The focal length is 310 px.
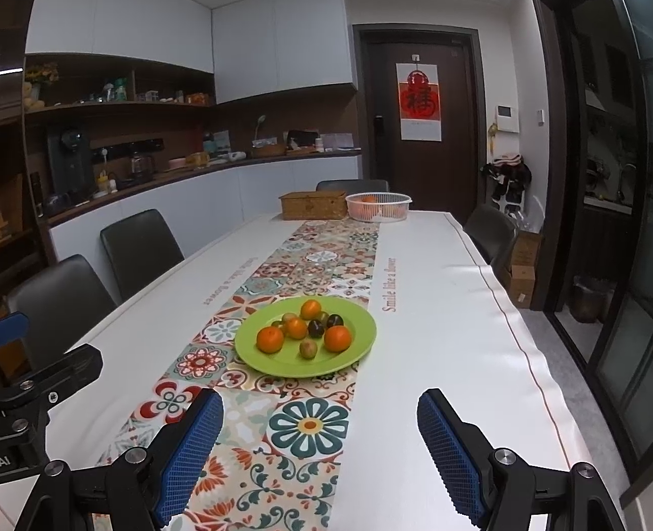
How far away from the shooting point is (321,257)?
2.749ft

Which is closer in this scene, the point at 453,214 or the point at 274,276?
the point at 274,276

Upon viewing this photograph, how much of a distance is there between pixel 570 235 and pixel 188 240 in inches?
91.84

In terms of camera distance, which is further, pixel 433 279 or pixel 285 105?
pixel 285 105

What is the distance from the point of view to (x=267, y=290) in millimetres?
669

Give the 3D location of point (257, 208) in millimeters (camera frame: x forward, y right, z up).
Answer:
(2305, -518, 441)

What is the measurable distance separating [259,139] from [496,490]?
262.1cm

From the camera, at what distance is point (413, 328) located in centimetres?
49.8

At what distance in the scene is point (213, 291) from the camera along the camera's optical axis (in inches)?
26.88

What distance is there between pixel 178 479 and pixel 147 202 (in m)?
1.556

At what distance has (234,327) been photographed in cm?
53.7

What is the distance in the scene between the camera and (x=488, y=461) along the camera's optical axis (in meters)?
0.065

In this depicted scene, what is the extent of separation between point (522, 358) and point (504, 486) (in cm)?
43.1

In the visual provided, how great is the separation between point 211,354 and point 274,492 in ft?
0.886

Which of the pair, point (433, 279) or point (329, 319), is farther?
point (433, 279)

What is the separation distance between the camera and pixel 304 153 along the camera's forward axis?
7.133ft

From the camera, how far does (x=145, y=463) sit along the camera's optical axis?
0.200ft

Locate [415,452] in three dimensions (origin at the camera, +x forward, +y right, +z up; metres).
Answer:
(0.277, 0.096, -0.193)

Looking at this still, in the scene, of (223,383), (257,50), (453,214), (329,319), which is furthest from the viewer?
(453,214)

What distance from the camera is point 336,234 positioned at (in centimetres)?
103.9

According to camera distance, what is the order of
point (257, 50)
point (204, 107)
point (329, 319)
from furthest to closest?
point (204, 107) > point (257, 50) > point (329, 319)

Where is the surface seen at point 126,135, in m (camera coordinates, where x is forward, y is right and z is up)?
(1.559, -1.239, 0.862)

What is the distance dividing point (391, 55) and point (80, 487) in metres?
2.811
